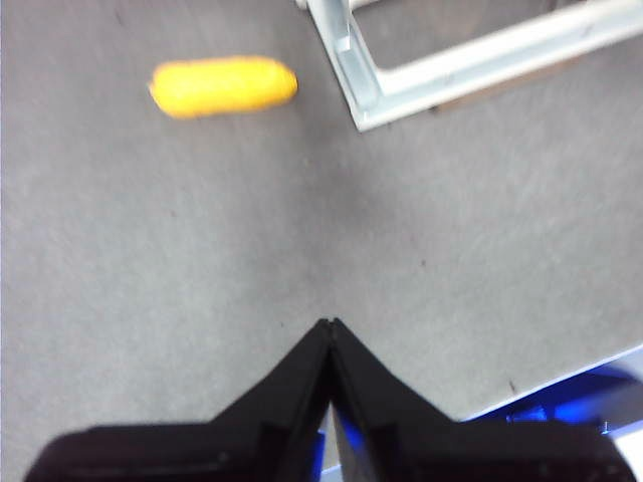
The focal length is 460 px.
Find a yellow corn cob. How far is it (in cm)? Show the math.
Pixel: (188, 89)
Edges: (150, 92), (295, 80)
Apparent size = √((295 − 150)² + (92 − 80)²) = 145 px
True size ≈ 13.6 cm
Depth = focal length × true size ÷ apparent size = 460 × 13.6 ÷ 145 = 43.1 cm
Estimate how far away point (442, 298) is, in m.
0.38
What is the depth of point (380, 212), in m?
0.41
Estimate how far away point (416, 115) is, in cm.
42.7
